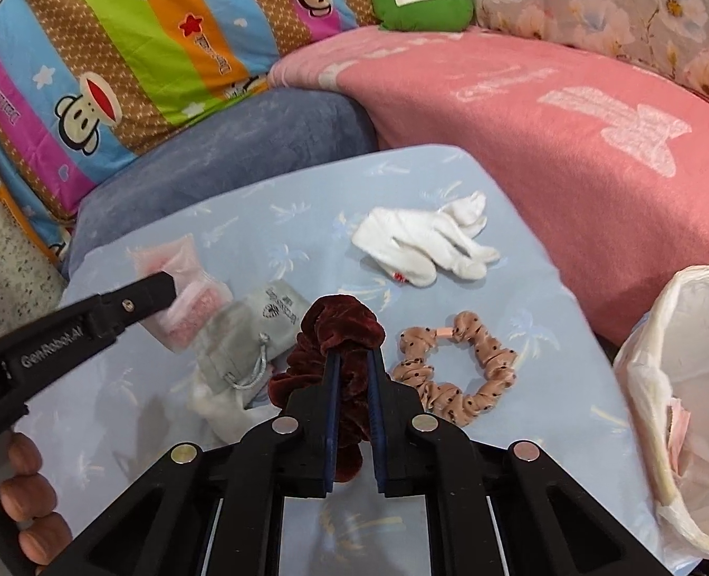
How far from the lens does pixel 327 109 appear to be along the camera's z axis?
616mm

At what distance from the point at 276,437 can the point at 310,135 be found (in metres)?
0.647

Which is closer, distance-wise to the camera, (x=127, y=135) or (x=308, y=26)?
(x=127, y=135)

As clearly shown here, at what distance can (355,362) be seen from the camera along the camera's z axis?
129 millimetres

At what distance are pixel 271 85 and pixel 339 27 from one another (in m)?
0.315

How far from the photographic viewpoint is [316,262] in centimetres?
28.8

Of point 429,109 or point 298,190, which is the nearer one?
point 298,190

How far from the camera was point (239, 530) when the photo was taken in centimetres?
4.4

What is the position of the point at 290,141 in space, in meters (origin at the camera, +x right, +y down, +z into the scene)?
(-0.127, -0.294, 0.600)

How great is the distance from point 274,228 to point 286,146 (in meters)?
0.347

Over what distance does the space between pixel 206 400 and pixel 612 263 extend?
41.7 centimetres

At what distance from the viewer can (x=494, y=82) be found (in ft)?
1.309

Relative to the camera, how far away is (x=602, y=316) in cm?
32.4

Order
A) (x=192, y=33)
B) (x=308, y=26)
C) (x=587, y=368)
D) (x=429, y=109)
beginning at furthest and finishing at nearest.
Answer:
(x=308, y=26) > (x=192, y=33) > (x=429, y=109) > (x=587, y=368)

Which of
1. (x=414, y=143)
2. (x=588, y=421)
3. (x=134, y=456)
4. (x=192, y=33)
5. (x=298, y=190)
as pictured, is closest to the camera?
(x=588, y=421)

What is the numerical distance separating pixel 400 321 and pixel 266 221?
0.199 meters

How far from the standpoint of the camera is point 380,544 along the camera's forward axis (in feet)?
0.452

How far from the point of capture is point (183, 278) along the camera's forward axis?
15.3 centimetres

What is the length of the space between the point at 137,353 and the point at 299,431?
0.276 meters

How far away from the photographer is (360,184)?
35.4 cm

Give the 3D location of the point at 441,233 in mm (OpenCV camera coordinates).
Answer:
(69, -43, 252)

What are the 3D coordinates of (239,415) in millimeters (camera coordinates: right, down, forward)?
(-75, 83, 191)

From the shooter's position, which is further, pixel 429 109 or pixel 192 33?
pixel 192 33
